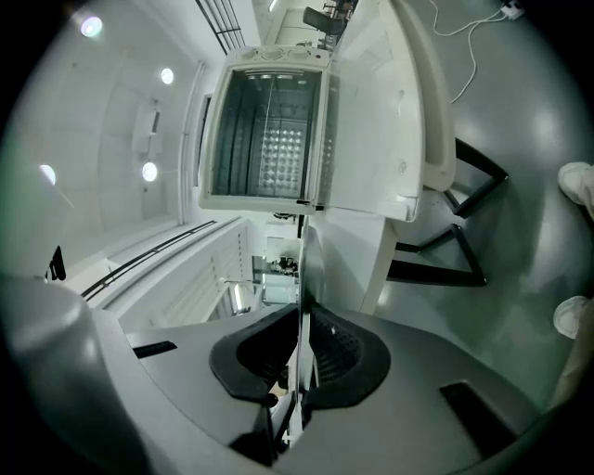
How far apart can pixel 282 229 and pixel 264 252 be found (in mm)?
1057

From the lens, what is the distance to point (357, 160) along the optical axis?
5.22 inches

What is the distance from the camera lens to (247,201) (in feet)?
0.844

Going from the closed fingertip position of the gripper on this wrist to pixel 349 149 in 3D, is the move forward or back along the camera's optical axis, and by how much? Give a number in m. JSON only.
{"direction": "forward", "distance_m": 0.050}

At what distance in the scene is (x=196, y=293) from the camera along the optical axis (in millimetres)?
2328

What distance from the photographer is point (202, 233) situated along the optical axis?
264.0 centimetres

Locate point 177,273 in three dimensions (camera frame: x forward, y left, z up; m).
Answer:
(1.584, 1.789, -0.510)

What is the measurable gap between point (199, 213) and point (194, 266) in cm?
322.4

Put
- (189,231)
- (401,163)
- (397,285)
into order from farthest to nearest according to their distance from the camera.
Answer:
(189,231)
(397,285)
(401,163)

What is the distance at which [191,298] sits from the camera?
217.3 cm

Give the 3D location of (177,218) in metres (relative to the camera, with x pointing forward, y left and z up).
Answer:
(3.878, 4.316, 0.661)

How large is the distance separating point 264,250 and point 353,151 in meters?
4.895

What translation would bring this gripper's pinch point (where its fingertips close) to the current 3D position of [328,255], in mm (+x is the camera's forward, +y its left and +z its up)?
(113, -47, 24)

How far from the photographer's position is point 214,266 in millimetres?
3063

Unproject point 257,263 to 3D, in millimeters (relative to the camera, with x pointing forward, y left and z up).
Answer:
(5030, 1685, -981)

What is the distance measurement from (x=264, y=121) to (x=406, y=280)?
0.666 m

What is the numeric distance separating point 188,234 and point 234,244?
1.389m

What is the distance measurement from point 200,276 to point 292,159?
312.8 cm

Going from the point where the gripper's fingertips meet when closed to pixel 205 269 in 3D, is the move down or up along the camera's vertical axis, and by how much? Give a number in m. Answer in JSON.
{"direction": "down", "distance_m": 0.647}

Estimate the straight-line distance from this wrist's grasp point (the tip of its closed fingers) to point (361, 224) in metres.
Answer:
0.089

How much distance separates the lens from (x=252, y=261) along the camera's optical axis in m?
4.988

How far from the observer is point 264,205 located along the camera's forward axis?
26.1 centimetres

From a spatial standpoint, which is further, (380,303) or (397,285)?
(380,303)

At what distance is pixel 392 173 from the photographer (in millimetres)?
78

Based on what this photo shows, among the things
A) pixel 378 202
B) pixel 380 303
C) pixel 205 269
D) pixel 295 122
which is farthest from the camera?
pixel 205 269

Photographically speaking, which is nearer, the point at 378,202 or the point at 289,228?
the point at 378,202

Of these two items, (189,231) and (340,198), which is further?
(189,231)
